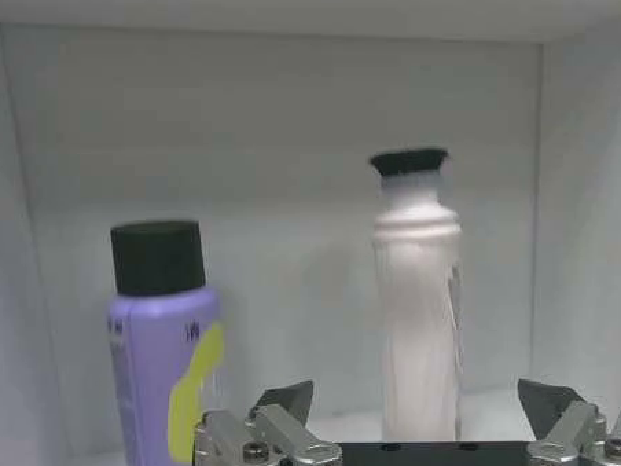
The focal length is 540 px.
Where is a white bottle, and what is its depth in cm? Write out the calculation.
Location: (416, 237)
Edge pixels: (381, 296), (458, 294)
Apparent size = sqrt((458 - 381)**2 + (296 - 294)**2) = 77 px
Physical size ~ 3.3 cm
Depth = focal length * physical size / apparent size = 540 * 3.3 / 77 = 23.1 cm
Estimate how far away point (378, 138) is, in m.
0.29
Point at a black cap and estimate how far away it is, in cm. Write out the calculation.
Location: (157, 253)
Edge pixels: (114, 262), (200, 253)
Apparent size = sqrt((200 - 114)**2 + (262 - 253)**2) = 86 px
Physical size ~ 3.2 cm
Depth = focal length * physical size / apparent size = 540 * 3.2 / 86 = 20.1 cm
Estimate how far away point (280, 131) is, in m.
0.27
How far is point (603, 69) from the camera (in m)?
0.25
